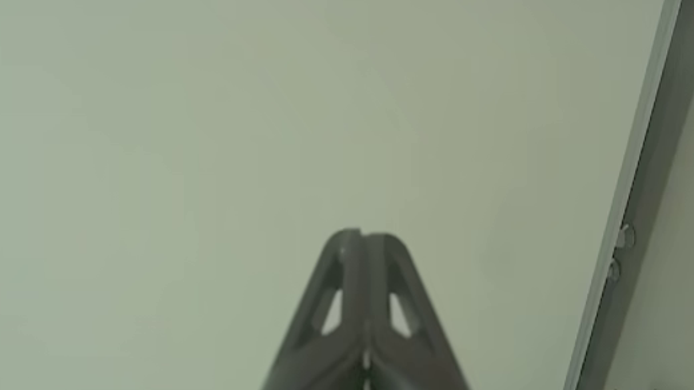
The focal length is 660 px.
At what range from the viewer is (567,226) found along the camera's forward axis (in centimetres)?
86.5

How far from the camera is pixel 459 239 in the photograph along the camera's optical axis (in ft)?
2.83

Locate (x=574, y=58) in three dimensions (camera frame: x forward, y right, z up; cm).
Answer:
(75.0, 26.0, 15.7)

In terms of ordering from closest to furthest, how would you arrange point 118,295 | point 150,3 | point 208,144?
point 150,3 → point 208,144 → point 118,295

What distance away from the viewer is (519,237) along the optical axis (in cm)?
86.8

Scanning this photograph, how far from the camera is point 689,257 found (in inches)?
32.19

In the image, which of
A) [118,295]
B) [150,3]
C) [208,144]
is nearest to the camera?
[150,3]

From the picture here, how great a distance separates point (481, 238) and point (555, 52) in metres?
0.26

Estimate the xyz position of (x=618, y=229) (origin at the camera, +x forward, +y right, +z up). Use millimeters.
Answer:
(885, 366, -46)

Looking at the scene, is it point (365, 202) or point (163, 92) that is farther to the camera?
point (365, 202)

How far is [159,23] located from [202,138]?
0.14 meters

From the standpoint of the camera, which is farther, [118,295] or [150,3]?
[118,295]

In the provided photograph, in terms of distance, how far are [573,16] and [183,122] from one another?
45.6cm

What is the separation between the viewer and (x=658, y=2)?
725 millimetres

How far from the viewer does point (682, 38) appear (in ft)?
2.58

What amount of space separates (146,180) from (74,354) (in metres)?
0.30

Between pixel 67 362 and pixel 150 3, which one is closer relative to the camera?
pixel 150 3

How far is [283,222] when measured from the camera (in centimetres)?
83.0

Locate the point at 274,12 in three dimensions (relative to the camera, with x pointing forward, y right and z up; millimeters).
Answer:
(704, -78, 196)

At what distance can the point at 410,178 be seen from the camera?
2.669 ft

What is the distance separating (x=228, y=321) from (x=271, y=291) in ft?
0.25

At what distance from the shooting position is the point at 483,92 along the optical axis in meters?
0.77

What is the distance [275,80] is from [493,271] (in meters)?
0.39
